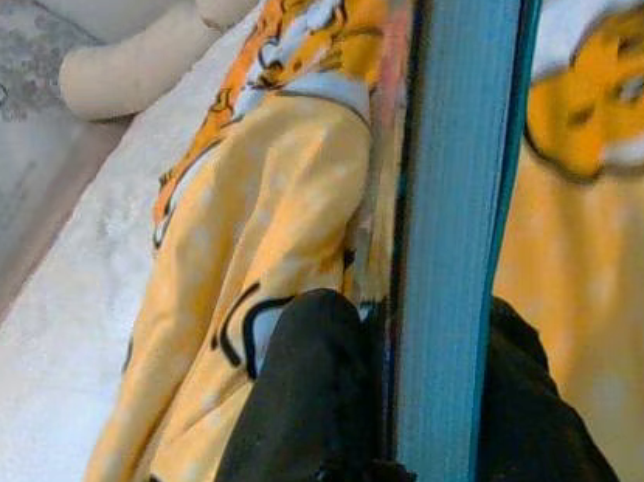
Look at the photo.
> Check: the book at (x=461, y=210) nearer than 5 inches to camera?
yes
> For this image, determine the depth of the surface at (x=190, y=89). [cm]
It's 122.6 centimetres away.
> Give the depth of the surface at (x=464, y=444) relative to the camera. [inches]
The camera is 2.5 inches from the surface at (x=464, y=444).
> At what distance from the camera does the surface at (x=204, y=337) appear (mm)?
Looks like 354 millimetres.
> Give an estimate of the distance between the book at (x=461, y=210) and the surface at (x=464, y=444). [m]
~0.024 metres
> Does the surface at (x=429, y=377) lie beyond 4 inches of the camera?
no
